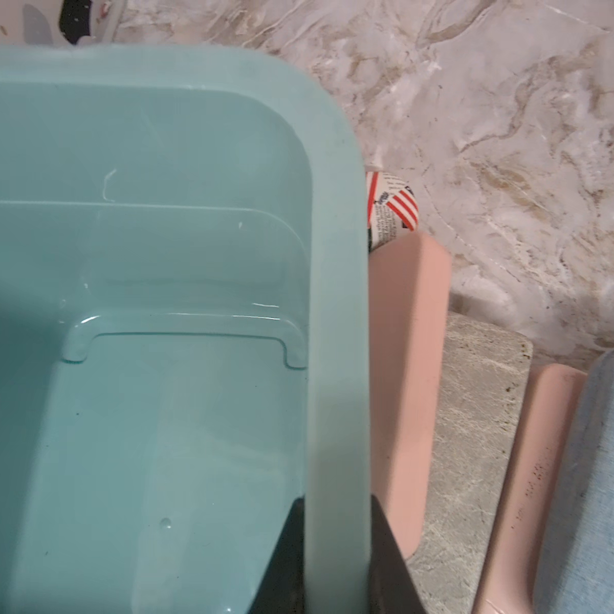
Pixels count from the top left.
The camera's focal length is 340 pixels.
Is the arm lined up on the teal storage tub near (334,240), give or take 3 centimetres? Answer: no
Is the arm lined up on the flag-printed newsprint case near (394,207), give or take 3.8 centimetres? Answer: no
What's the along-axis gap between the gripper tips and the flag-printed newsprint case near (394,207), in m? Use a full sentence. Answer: To be level with the flag-printed newsprint case near (394,207), the gripper must still advance 0.174 metres.
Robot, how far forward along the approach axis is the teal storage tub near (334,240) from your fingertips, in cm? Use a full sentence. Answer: The fingertips would come level with the teal storage tub near (334,240) after a forward move of 1.5 centimetres.
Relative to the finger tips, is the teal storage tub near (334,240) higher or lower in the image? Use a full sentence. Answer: The teal storage tub near (334,240) is higher in the image.
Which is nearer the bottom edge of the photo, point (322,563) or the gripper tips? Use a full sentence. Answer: Point (322,563) is closer to the bottom edge than the gripper tips.
